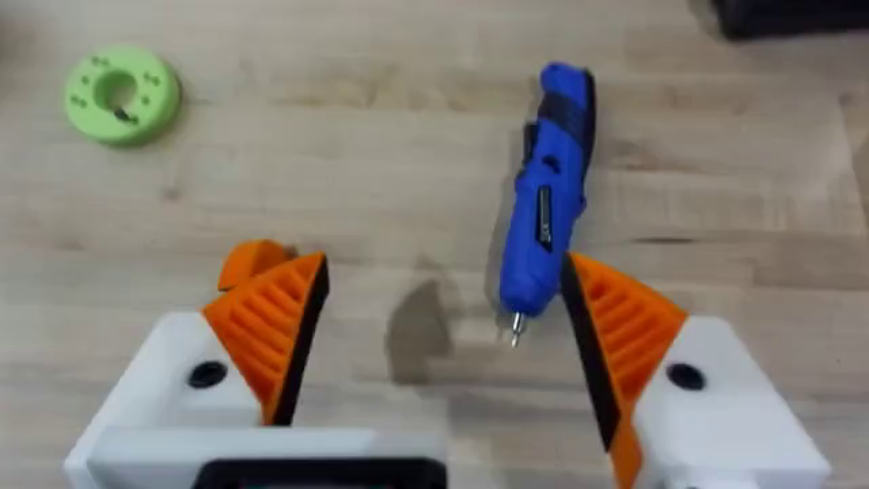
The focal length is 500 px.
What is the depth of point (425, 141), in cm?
42.0
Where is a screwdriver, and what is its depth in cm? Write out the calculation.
Location: (560, 135)
Edge pixels: (530, 316), (570, 67)
Span in pixels = sqrt((570 - 530)^2 + (316 - 67)^2) = 252 px
Actual span: about 19.7 cm
Depth = focal length * actual span / span in pixels = 500 * 19.7 / 252 = 39.1 cm
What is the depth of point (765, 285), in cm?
39.4
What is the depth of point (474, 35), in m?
0.438
